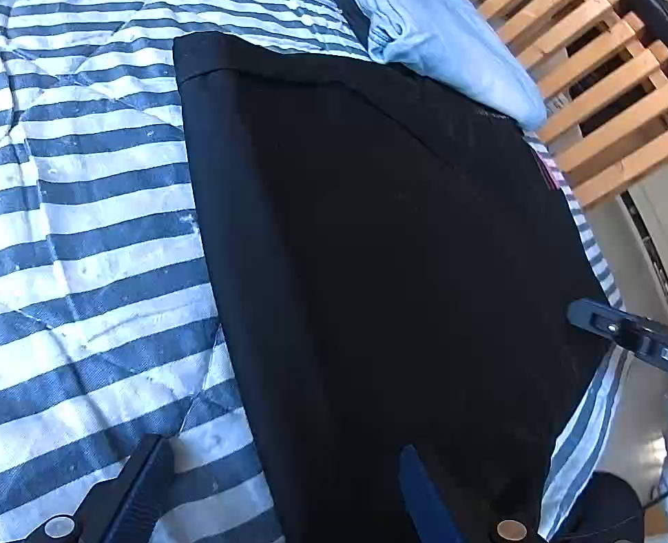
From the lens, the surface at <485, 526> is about 7.4 cm away.
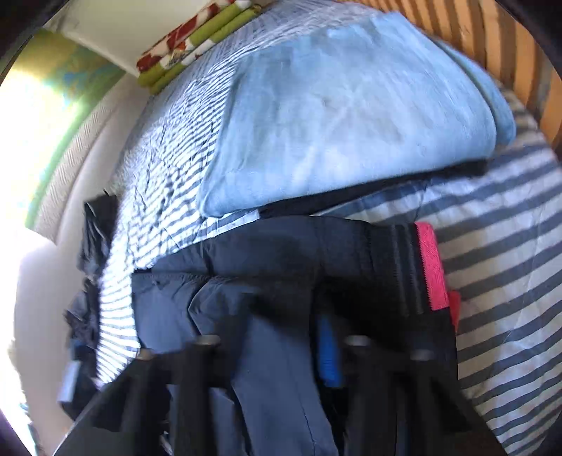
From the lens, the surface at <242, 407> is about 15.0 cm away.
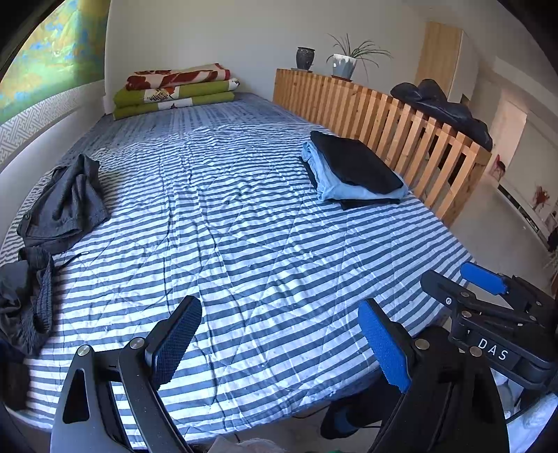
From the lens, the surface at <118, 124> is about 84.8 cm away.
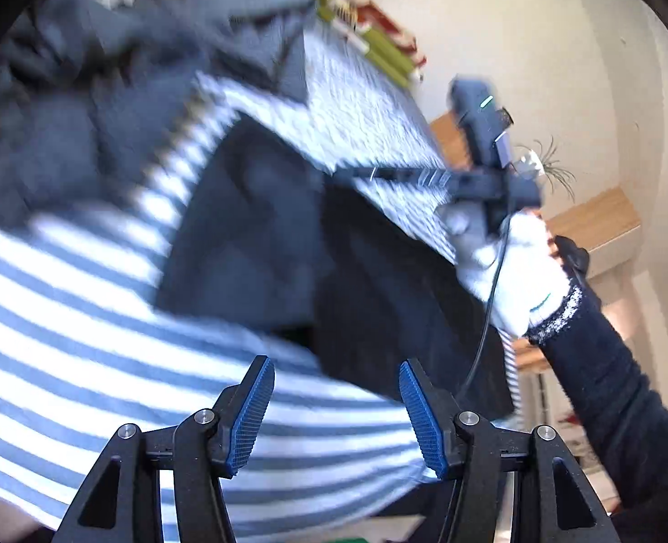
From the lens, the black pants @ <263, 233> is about 20.6 cm away.
